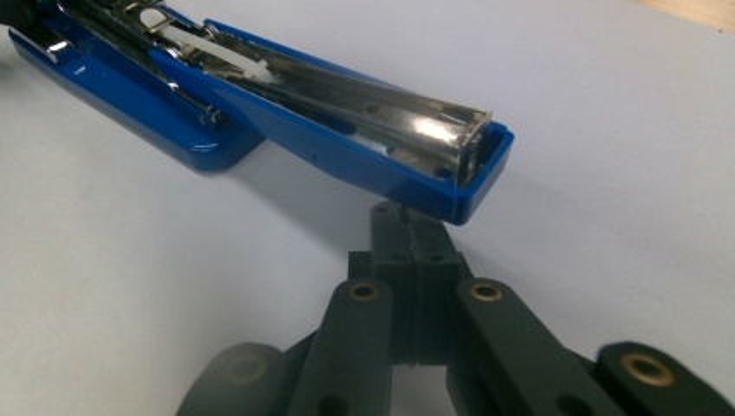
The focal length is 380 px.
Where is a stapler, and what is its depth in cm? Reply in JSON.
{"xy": [205, 87], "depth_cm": 11.6}
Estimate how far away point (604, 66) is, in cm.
17.1
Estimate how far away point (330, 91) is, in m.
0.106
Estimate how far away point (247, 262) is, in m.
0.115
